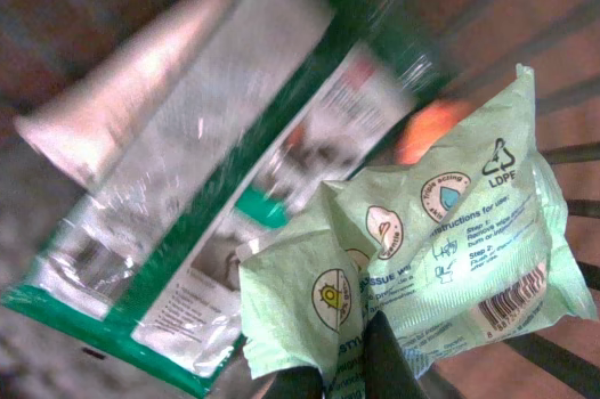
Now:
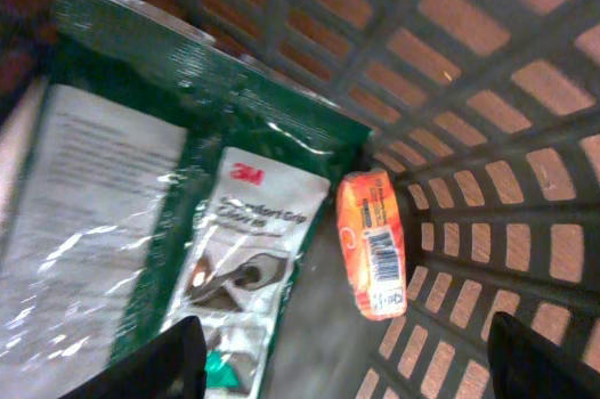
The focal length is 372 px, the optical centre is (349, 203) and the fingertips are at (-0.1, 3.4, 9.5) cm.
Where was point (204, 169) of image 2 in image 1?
[335, 51]
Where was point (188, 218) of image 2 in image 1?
[309, 86]
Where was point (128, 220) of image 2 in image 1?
[272, 67]
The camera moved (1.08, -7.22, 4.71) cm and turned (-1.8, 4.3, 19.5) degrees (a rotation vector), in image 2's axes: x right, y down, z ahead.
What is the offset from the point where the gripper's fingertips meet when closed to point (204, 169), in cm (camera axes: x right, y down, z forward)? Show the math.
In image 1: (335, 51)
Lens distortion: small
Without the rotation = (335, 51) rotated by (1.8, -4.3, -19.5) degrees = (254, 54)
Parallax in y = 54 - 169 = -115 px
Pixels from centre = 54 - 203 = -149 px
Depth = (focal length × move down - pixels from centre × move ahead) / parallax = (372 × (-7.22) - (-149) × 4.71) / (-115) = (-2685.84 - (-701.79)) / (-115) = -1984.05 / (-115) = 17.3 cm
Right of the camera = (x - centre x) × depth / focal length = (204 - 349) × 17.3 / 372 = -6.7 cm
Down from the camera = (y - centre y) × depth / focal length = (169 - 203) × 17.3 / 372 = -1.6 cm
From the fingertips = (right, down, depth) - fingertips = (-6.7, -1.6, 17.3) - (-0.1, 3.4, 9.5) = (-6.6, -5.0, 7.8) cm
If I closed now, would that point be between the fingertips? no
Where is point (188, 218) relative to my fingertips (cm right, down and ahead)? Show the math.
In image 1: (309, 86)
Lens distortion: small
Without the rotation = (309, 86) rotated by (1.8, -4.3, -19.5) degrees = (241, 97)
Parallax in y = 97 - 218 = -121 px
Pixels from centre = 97 - 203 = -106 px
Depth = (focal length × move down - pixels from centre × move ahead) / parallax = (372 × (-7.22) - (-106) × 4.71) / (-121) = (-2685.84 - (-499.26)) / (-121) = -2186.58 / (-121) = 18.1 cm
Right of the camera = (x - centre x) × depth / focal length = (188 - 349) × 18.1 / 372 = -7.8 cm
Down from the camera = (y - centre y) × depth / focal length = (218 - 203) × 18.1 / 372 = 0.7 cm
From the fingertips = (right, down, depth) - fingertips = (-7.8, 0.7, 18.1) - (-0.1, 3.4, 9.5) = (-7.7, -2.7, 8.6) cm
If I closed now, would that point be between the fingertips? no
